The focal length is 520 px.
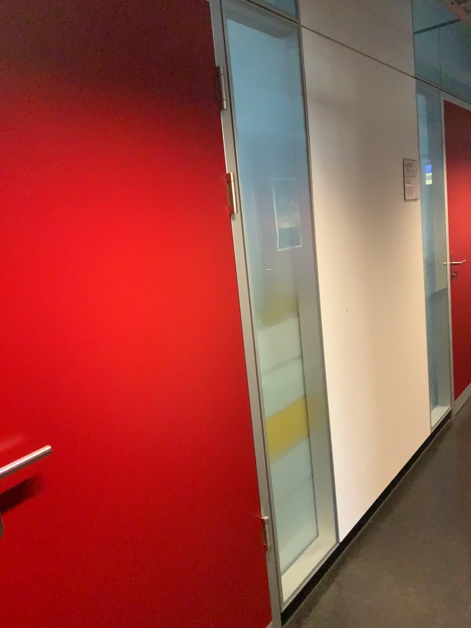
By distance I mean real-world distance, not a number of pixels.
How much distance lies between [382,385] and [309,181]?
1.15 metres

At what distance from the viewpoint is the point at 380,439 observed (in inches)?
102

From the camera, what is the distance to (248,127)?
1.85 metres

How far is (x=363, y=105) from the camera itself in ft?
7.80

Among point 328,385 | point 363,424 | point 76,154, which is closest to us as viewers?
point 76,154

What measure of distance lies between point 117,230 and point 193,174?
336 millimetres

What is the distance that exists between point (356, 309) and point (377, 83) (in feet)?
3.63

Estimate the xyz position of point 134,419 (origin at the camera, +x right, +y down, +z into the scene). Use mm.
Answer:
(-251, 284, 1318)

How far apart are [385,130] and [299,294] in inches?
43.6

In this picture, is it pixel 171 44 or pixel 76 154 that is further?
pixel 171 44

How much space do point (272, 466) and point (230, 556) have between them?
1.44 ft

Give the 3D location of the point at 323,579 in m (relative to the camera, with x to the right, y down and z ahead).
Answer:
(0.36, 1.10, 2.12)

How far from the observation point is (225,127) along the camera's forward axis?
1.59m

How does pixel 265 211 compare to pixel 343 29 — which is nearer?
pixel 265 211

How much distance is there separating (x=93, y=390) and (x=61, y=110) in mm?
626

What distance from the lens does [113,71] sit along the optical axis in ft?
4.05

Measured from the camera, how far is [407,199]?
284cm

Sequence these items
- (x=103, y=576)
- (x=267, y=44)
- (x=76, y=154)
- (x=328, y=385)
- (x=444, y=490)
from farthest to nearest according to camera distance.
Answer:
(x=444, y=490) → (x=328, y=385) → (x=267, y=44) → (x=103, y=576) → (x=76, y=154)

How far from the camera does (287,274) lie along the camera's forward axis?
2051mm

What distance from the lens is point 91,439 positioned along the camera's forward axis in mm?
1210

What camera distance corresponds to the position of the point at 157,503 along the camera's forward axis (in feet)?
4.53

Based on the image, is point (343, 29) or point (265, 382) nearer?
point (265, 382)

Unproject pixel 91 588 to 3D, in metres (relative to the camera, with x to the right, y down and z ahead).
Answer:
(-0.33, 0.65, 1.21)
